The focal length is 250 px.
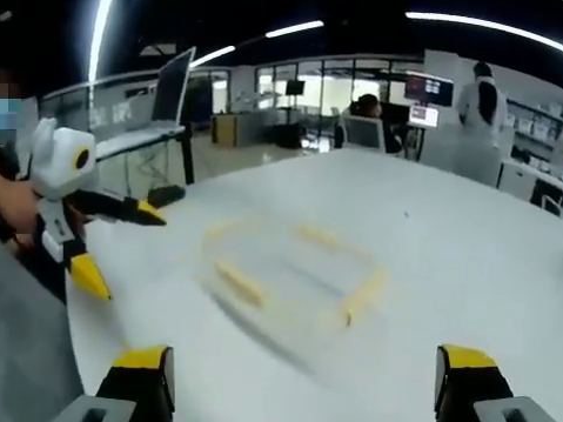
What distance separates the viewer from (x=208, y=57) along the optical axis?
5.024 metres

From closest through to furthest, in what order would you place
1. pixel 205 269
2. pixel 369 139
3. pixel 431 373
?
1. pixel 431 373
2. pixel 205 269
3. pixel 369 139

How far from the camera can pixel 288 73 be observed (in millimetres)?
5301

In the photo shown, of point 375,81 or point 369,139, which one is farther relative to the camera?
point 375,81

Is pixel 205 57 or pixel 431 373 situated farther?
pixel 205 57

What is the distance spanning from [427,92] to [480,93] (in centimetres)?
93.8

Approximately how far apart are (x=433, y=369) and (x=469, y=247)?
0.293 m

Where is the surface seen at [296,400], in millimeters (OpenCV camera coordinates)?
(9, 156, 162)

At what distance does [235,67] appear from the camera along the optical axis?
5.281 meters

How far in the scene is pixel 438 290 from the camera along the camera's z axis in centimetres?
27.1

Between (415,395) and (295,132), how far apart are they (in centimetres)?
526.9

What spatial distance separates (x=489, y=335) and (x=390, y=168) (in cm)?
75.2

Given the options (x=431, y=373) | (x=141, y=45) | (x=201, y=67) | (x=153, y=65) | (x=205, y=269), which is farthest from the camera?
(x=201, y=67)

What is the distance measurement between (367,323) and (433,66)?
575.3 cm

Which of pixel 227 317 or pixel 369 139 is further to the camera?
pixel 369 139

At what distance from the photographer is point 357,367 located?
0.188 meters

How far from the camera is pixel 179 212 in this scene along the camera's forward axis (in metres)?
0.499

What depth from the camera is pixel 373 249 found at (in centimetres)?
36.8

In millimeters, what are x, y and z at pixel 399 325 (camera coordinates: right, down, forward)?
(127, 124, 229)

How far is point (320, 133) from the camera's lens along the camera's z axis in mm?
5168

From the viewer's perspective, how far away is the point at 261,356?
20.4cm

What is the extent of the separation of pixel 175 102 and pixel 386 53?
17.969 ft

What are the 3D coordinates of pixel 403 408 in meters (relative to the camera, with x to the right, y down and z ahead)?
(0.100, 0.165, 0.141)
